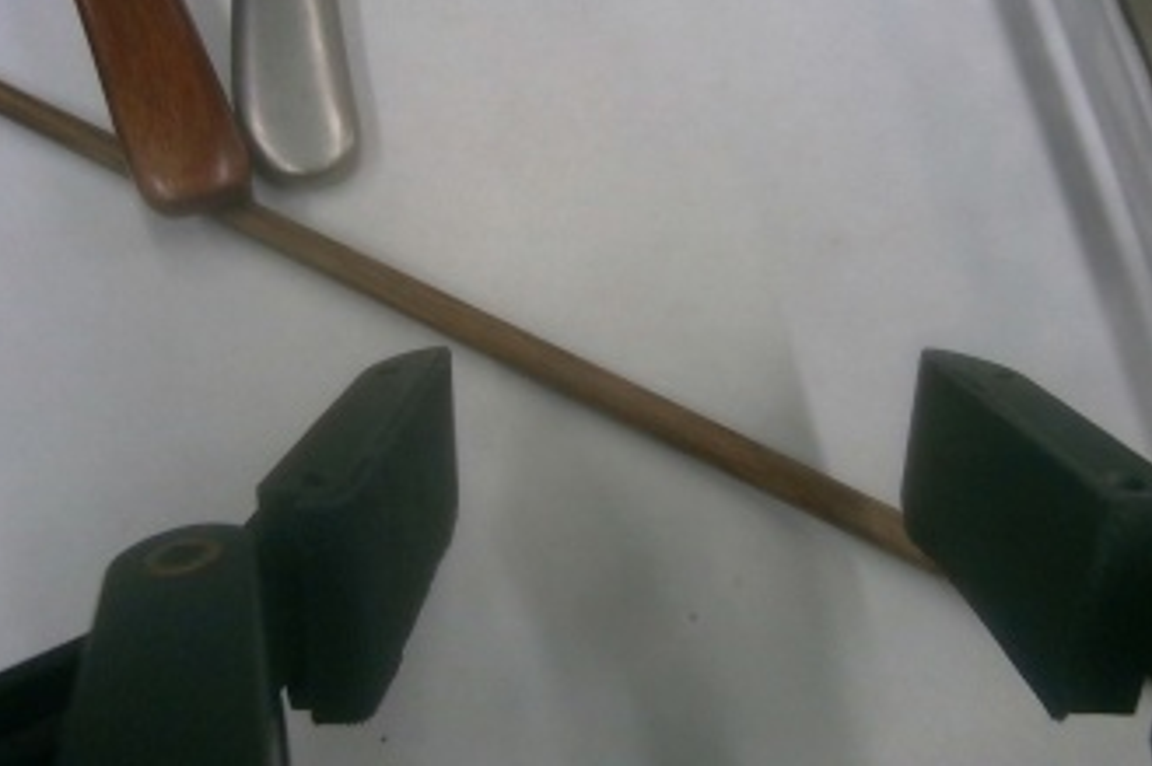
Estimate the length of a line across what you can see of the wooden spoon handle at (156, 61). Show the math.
Actual size ~ 1.5 cm
Edges: (103, 82), (201, 44)
Apparent size = sqrt((201 - 103)**2 + (82 - 44)**2) = 105 px
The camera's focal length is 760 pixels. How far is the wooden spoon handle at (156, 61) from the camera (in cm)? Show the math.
Distance from the camera = focal length * actual size / apparent size = 760 * 1.5 / 105 = 10.9 cm
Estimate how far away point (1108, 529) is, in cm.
6.6
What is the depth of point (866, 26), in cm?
13.8
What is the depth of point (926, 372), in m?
0.094
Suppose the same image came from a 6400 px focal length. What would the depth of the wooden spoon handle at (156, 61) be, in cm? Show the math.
Distance from the camera = focal length * actual size / apparent size = 6400 * 1.5 / 105 = 91.4 cm
